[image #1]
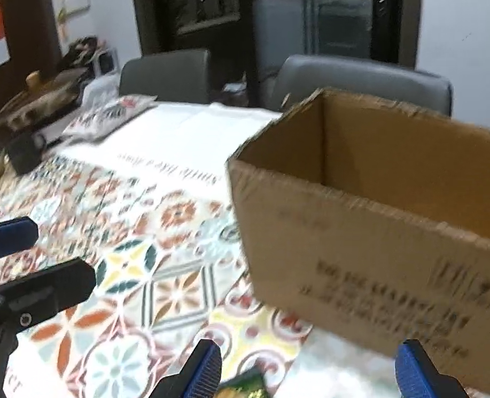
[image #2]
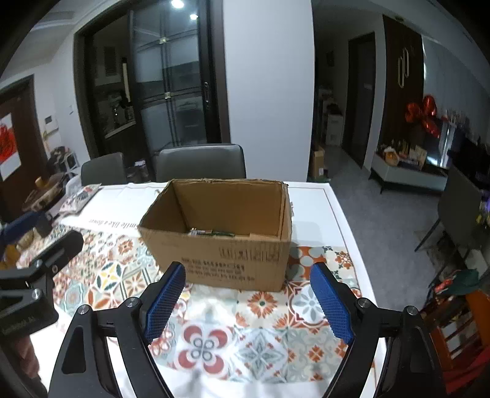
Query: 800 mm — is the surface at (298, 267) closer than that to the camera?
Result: Yes
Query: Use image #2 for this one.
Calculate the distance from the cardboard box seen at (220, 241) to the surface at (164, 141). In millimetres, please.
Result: 1567
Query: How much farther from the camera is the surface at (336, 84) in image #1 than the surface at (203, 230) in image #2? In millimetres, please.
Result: 184
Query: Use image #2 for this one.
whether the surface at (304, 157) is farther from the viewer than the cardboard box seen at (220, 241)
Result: Yes
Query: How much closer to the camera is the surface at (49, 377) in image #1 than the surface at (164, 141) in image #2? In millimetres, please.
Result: 1219
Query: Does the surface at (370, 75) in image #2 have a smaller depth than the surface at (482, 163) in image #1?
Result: No
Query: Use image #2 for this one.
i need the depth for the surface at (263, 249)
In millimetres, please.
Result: 240
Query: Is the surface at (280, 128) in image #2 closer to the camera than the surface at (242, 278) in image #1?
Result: No
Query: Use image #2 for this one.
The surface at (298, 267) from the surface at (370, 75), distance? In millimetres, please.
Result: 2800
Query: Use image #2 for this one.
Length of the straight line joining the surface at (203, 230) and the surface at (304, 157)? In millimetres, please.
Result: 1161
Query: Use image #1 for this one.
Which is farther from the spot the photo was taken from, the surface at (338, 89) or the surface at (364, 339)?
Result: surface at (338, 89)
